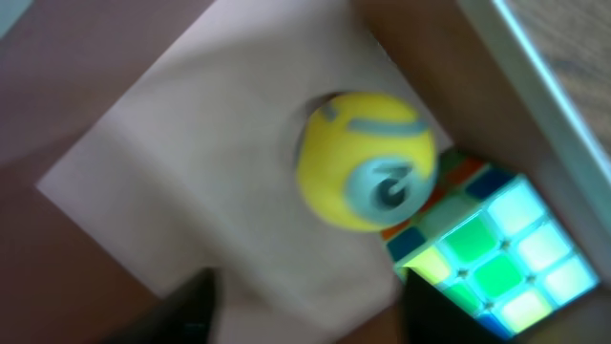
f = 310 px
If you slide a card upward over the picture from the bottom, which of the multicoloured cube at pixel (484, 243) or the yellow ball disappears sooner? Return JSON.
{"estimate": "the multicoloured cube"}
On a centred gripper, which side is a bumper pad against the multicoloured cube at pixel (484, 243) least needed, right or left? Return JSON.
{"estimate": "left"}
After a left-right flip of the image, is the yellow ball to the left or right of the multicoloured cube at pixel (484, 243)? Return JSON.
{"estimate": "right"}
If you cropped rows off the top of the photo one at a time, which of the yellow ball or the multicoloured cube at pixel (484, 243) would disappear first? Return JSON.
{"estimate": "the yellow ball"}
